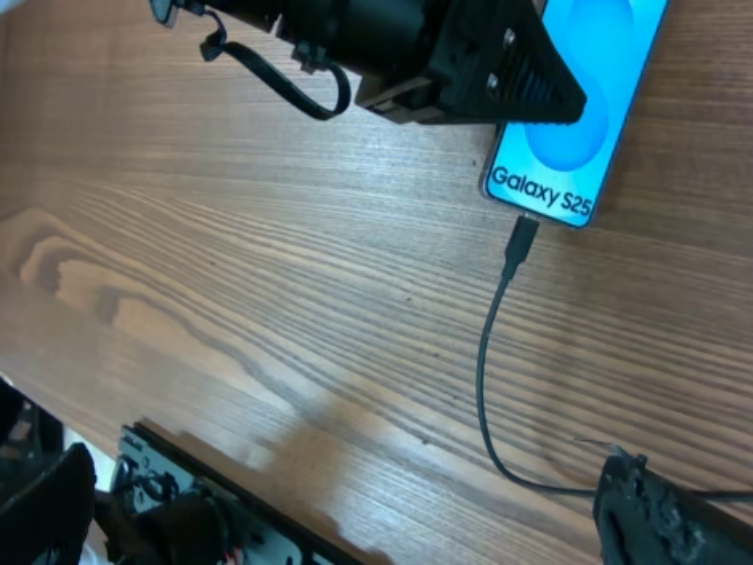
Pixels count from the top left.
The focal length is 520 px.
- How far is the phone located at (549,166) from me, looking through this camera?
A. 0.281 m
B. 0.151 m
- A
- Which way should the end effector shift to line up with the phone located at (549,166), left or right?
A. right
B. left
- A
- Say whether I should move up or down, in my camera's view, to point at the phone located at (549,166).
A. down
B. up
- B
